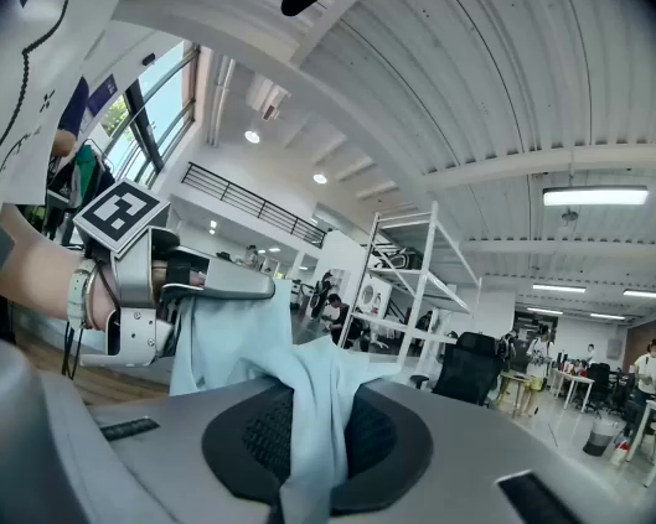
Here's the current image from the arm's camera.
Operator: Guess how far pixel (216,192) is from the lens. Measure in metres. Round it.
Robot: 5.76 metres
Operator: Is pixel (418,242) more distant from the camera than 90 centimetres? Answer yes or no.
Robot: Yes
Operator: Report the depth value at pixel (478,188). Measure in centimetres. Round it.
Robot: 200 centimetres
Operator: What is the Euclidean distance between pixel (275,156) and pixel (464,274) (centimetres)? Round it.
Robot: 740 centimetres
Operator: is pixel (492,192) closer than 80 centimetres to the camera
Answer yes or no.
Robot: No
